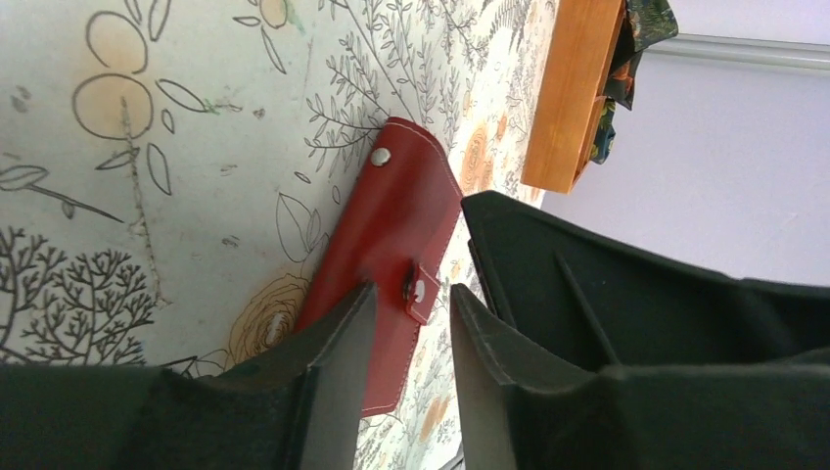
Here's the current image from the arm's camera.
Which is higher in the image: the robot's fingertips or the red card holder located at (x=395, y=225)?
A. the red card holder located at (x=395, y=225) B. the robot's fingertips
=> A.
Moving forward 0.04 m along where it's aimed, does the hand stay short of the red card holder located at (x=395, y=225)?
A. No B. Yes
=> A.
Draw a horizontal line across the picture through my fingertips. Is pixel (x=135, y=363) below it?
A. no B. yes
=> B.
